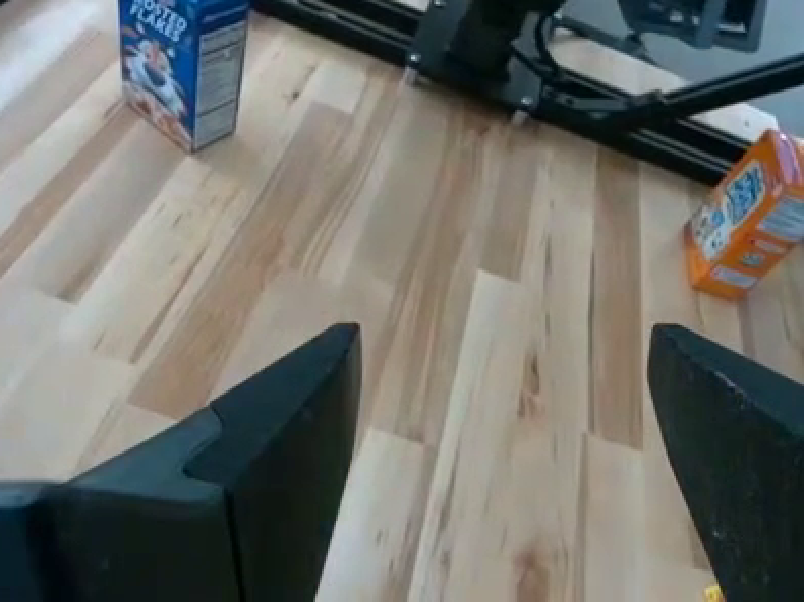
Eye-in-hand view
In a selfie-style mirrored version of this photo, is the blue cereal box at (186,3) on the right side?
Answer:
yes
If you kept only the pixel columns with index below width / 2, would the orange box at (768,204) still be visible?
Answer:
no
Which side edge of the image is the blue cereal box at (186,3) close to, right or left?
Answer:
left
